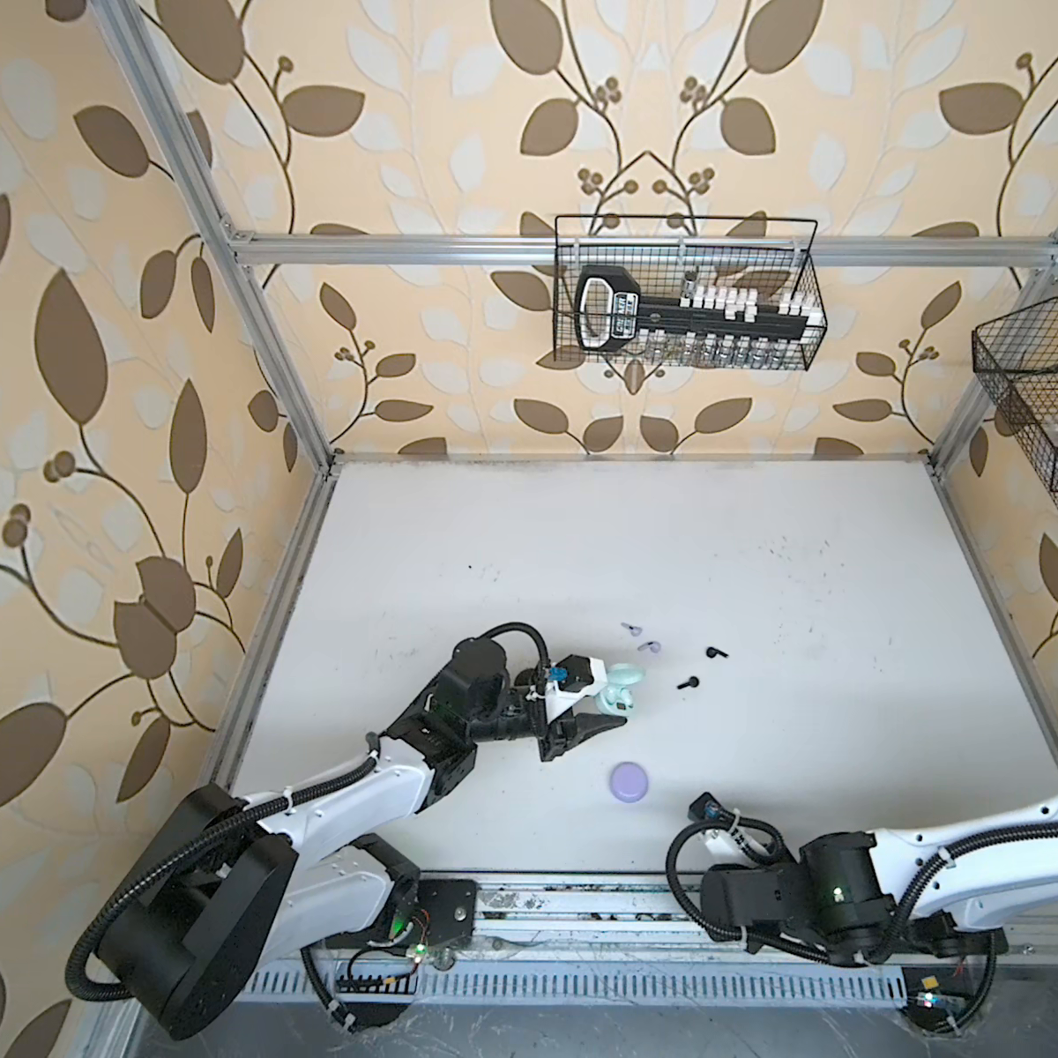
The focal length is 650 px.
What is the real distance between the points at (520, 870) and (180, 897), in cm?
42.6
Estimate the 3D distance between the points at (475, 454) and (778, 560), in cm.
59.8
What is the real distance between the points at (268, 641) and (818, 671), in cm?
85.8
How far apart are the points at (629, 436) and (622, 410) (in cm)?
6.4
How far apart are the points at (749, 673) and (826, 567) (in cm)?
25.4
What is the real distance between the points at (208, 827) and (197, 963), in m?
0.08
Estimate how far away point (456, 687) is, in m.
0.64
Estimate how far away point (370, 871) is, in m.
0.63
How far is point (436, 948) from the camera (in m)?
0.72
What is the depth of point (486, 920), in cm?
75.7
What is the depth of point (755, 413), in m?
1.18
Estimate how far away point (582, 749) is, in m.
0.76
